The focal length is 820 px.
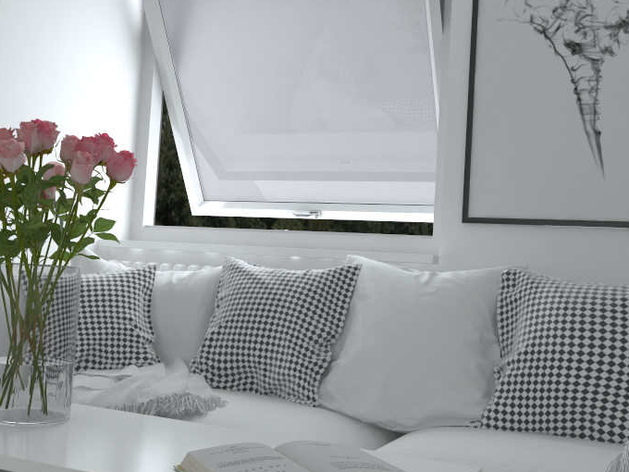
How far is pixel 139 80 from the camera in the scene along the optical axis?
360 cm

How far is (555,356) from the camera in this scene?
6.97 ft

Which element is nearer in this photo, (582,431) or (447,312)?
(582,431)

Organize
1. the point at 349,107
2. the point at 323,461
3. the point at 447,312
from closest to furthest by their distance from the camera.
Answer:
the point at 323,461, the point at 447,312, the point at 349,107

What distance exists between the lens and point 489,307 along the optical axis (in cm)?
237

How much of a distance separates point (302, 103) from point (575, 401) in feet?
5.99

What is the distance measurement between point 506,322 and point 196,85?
6.20ft

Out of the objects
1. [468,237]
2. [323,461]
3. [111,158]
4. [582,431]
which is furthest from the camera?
[468,237]

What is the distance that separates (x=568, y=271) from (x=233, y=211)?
5.43 feet

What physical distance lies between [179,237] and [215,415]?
145cm

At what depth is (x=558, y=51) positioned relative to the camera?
9.00 feet

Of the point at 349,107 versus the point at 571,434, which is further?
the point at 349,107

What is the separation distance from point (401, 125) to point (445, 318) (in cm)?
120

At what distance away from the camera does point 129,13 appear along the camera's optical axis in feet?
11.5

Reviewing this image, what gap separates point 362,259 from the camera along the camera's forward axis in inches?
105

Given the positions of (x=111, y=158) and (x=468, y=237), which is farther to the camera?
(x=468, y=237)

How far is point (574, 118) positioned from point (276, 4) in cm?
129

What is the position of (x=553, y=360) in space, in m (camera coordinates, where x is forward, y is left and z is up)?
(2.12, -0.61, -0.32)

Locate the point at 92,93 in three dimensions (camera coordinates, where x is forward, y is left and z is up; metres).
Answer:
(3.31, 0.90, 0.58)

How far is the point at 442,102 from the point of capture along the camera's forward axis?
304cm

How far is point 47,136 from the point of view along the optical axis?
5.12 feet

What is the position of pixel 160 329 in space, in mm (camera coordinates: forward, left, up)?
(2738, 516, -311)

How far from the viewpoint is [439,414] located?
2.22 meters
